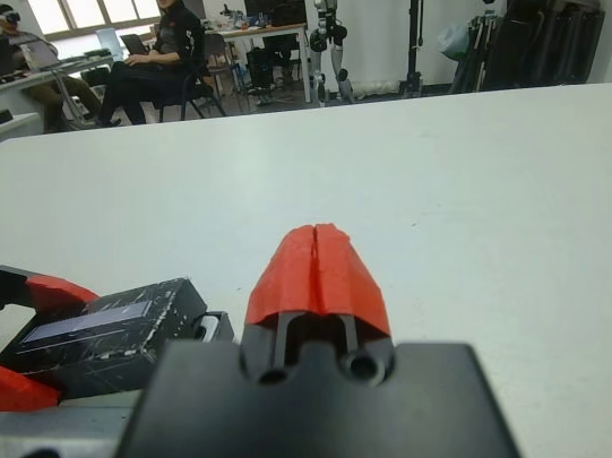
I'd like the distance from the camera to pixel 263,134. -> Approximately 58.2 cm
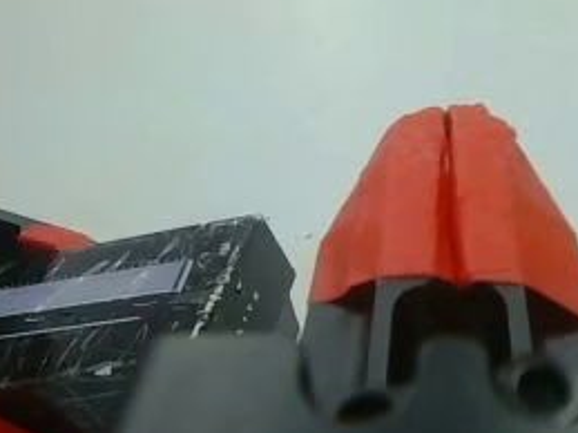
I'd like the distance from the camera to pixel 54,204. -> Approximately 30.9 cm
